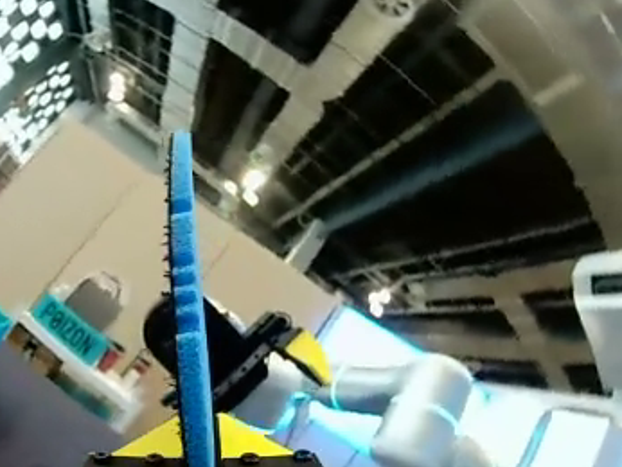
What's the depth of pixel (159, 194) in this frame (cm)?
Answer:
247.3 centimetres
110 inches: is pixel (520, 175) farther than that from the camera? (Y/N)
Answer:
Y
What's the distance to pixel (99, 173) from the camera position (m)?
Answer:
2.379 metres
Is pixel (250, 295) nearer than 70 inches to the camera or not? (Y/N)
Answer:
N
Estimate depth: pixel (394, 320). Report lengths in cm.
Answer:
773.5 centimetres
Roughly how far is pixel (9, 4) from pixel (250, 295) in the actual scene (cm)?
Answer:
715.9 centimetres
